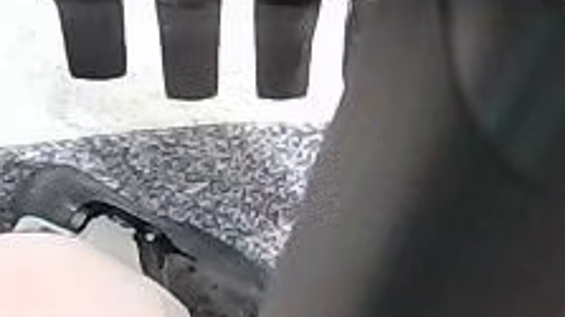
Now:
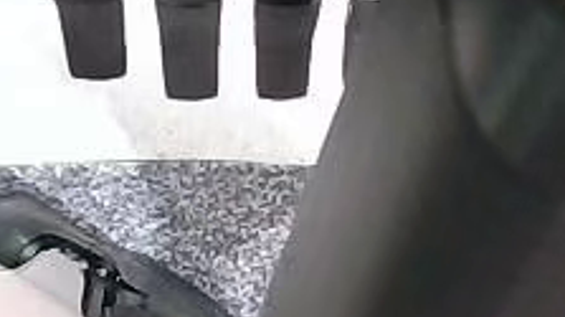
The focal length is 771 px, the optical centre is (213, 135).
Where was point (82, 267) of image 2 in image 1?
[131, 233]
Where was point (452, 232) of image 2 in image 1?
on the gripper
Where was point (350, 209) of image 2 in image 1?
on the gripper
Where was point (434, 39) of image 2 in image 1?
on the gripper
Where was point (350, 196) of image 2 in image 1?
on the gripper
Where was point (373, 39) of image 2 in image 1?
on the gripper
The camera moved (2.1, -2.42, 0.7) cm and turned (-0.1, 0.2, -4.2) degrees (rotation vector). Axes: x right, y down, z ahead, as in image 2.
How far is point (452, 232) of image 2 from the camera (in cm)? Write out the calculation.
In image 1: it moves with the camera, so can't triangulate
Estimated depth ≈ 6.2 cm
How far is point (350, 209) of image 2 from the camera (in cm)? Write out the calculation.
In image 1: it moves with the camera, so can't triangulate
Estimated depth ≈ 7.1 cm
